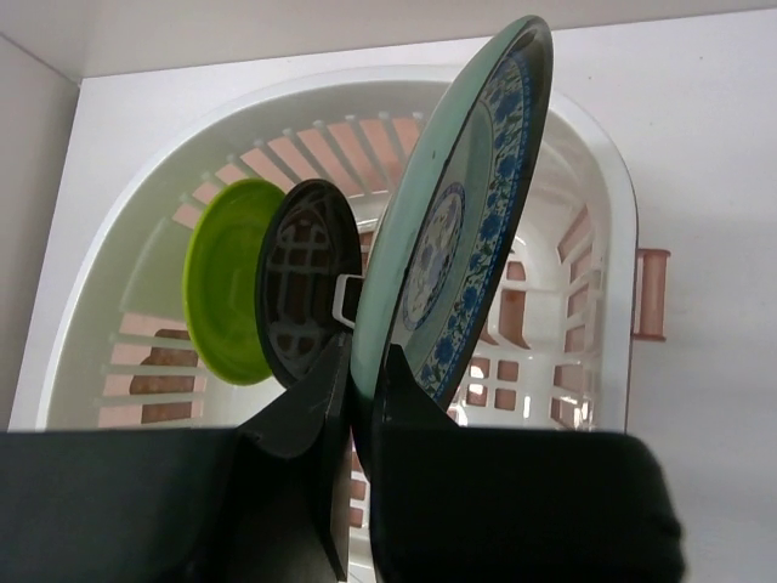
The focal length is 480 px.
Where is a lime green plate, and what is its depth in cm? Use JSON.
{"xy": [220, 267], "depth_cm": 33.1}
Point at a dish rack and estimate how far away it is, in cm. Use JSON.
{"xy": [549, 367], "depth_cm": 35.4}
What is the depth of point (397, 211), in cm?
9.7
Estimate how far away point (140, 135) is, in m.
0.530
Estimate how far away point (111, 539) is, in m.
0.030
